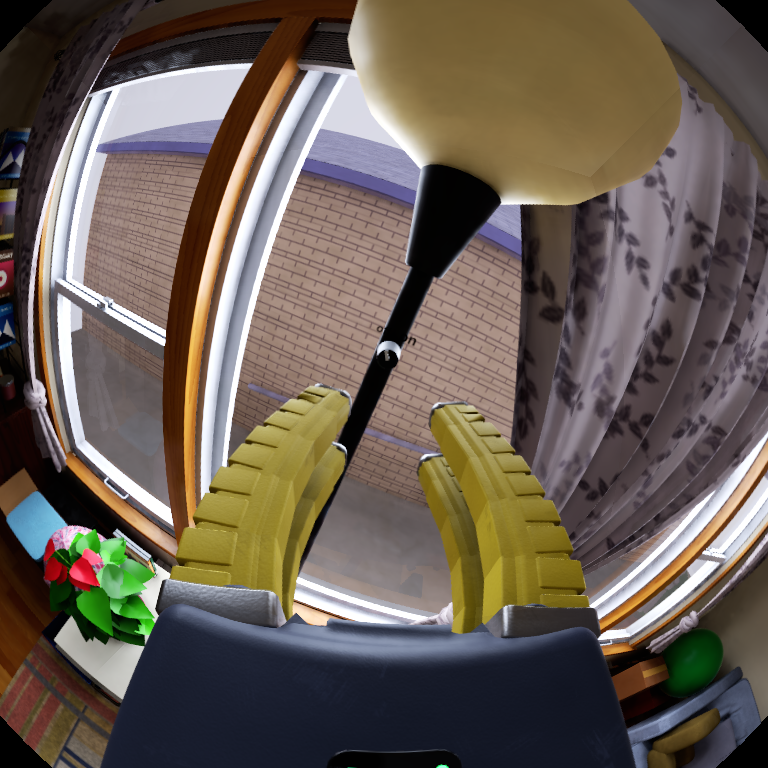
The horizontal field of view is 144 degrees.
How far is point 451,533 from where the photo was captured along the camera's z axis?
107mm

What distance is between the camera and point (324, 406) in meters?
0.121

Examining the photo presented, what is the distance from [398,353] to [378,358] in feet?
0.047

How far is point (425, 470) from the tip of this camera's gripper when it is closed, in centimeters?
2.4

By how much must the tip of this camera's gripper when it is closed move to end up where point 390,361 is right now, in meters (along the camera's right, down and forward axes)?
(0.003, -0.041, 0.052)

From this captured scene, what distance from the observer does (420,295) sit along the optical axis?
0.201 m

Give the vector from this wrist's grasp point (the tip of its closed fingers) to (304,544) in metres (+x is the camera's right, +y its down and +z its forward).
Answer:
(-0.031, 0.034, -0.042)

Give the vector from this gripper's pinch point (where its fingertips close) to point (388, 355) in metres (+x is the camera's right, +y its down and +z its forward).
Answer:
(0.002, -0.045, 0.050)

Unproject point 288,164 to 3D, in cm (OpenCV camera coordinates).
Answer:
(-18.6, -42.7, 46.8)

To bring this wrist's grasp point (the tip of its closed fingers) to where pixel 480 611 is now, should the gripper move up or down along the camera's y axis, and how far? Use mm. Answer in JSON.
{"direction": "down", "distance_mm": 44}

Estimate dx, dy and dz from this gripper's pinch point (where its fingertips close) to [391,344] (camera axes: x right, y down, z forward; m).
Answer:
(0.004, -0.053, 0.059)

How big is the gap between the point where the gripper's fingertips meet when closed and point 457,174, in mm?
158

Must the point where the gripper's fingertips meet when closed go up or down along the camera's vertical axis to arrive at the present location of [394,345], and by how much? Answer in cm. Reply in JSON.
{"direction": "up", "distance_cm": 5.3}

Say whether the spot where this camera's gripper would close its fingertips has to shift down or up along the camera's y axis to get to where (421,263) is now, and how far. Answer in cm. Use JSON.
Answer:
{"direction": "up", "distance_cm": 10.5}

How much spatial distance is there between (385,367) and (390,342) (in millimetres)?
20

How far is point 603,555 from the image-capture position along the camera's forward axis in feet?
1.521

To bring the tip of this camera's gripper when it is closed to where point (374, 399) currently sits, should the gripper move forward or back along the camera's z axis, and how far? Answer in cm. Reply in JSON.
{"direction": "forward", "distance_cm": 9.1}

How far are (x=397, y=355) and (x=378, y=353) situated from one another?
0.040 ft

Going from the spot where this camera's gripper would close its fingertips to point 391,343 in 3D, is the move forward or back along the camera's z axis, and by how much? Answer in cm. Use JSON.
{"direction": "forward", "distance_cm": 6.1}

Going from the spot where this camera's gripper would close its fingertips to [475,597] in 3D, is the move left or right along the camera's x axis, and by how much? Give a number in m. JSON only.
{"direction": "right", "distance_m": 0.028}
